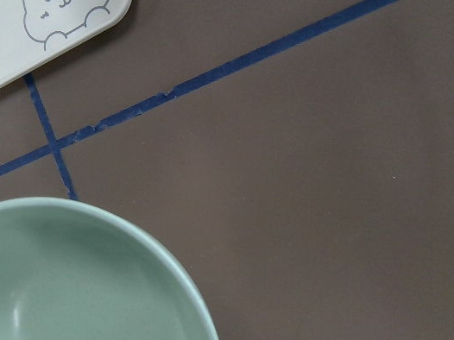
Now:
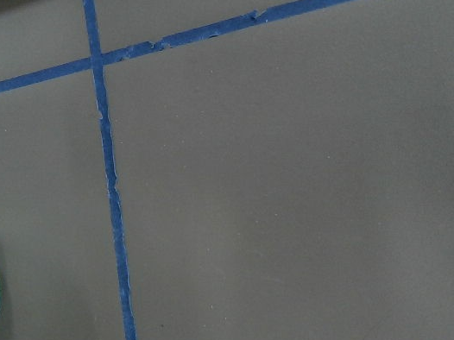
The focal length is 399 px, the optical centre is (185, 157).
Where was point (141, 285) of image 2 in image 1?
hidden
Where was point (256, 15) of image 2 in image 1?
[167, 93]
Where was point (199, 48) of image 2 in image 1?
[129, 126]
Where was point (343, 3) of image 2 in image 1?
[229, 75]
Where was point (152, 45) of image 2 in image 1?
[93, 128]
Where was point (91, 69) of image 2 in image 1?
[51, 153]
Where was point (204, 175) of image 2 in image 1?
[155, 225]
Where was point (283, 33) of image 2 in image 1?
[189, 105]
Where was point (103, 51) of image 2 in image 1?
[57, 138]
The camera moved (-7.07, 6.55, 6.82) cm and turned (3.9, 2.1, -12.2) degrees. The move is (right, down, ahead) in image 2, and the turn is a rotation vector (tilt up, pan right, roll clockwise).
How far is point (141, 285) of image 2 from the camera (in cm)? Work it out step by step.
Match in image 1: hidden, so can't triangulate
Depth by eye ≈ 31.1 cm
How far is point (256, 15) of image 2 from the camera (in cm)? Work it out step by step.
Match in image 1: (167, 93)
Lens distortion: small
Without the rotation = (167, 93) rotated by (-3.9, -2.1, 12.2) degrees = (164, 116)
Shift in y = 116 - 15 = 101 px
Pixels from centre = 116 - 157 = -41 px
Depth = (focal length · move down - pixels from centre · move ahead) / shift = (399 · 6.55 - (-41) · 6.82) / 101 = (2613.45 - (-279.62)) / 101 = 2893.07 / 101 = 28.6 cm
